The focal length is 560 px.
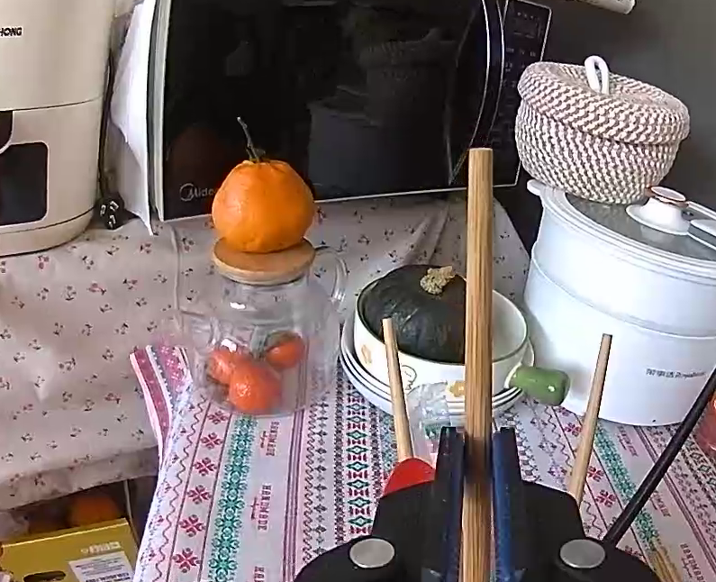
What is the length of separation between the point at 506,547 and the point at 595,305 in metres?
0.39

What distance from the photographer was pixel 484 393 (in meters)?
0.13

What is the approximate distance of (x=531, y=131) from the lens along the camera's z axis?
18.71 inches

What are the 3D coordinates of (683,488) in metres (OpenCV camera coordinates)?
(0.267, 0.169, 0.388)

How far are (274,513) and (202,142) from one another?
31.5 centimetres

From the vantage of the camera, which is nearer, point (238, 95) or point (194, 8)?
point (194, 8)

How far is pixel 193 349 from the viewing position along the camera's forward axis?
0.45 m

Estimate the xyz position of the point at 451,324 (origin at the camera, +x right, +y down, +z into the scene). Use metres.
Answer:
(0.073, 0.027, 0.432)

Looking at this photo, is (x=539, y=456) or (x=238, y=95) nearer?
(x=539, y=456)

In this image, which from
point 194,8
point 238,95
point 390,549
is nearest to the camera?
point 390,549

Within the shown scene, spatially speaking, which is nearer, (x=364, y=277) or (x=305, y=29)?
(x=305, y=29)

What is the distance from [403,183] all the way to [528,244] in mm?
252

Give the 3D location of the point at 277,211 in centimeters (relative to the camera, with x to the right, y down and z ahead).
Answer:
(-6.1, -5.9, 41.2)

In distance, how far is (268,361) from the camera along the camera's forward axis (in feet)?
1.55

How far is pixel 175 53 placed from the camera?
1.385 ft

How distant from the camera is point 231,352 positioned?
0.45 metres

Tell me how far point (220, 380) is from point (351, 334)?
0.396ft

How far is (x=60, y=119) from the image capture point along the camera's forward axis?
45.6 centimetres

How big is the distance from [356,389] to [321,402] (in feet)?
0.12

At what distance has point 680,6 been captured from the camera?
1.935 ft

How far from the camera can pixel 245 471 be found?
15.59 inches

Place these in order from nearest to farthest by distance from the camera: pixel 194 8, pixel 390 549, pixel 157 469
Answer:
pixel 390 549 < pixel 194 8 < pixel 157 469

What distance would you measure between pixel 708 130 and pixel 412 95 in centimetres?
39.4
